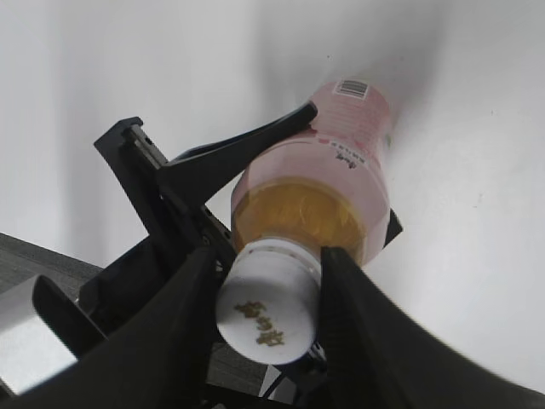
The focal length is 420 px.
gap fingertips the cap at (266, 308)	1.3 centimeters
